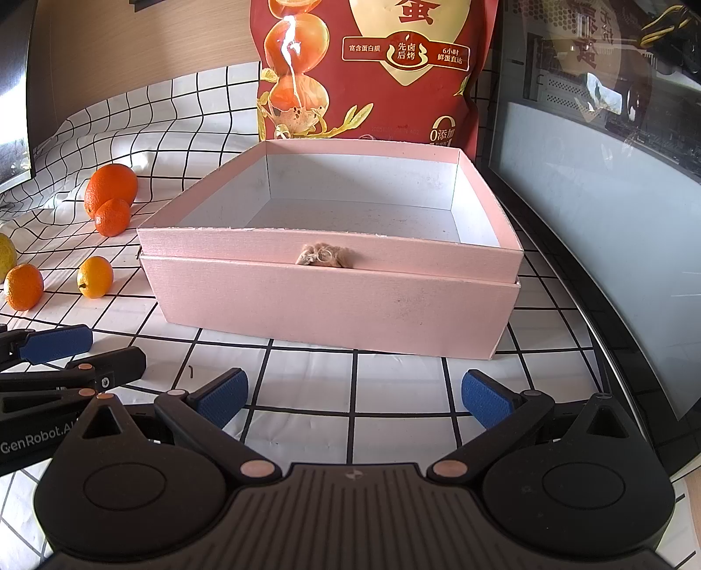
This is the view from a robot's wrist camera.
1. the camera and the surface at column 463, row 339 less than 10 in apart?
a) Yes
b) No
a
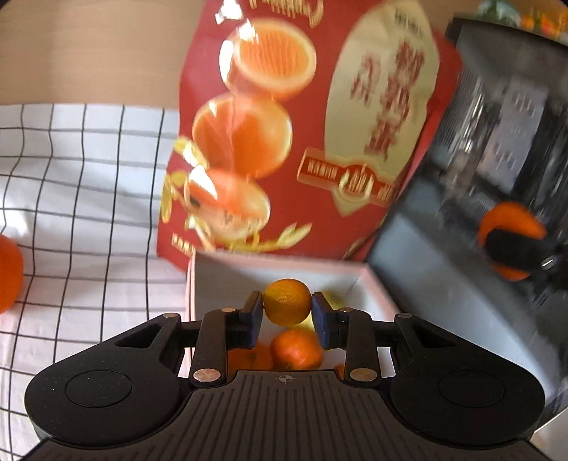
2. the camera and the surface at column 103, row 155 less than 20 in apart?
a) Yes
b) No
a
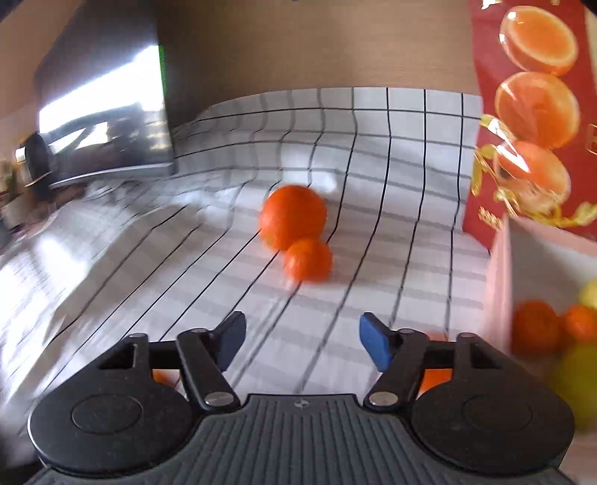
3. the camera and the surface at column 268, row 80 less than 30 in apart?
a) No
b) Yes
b
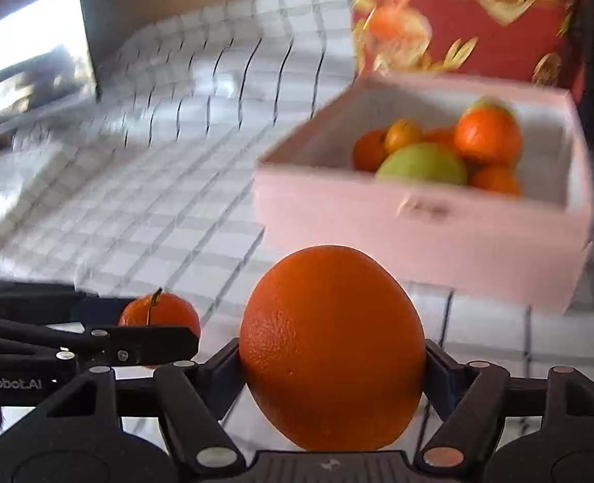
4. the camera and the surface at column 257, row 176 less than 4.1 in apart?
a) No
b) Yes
a
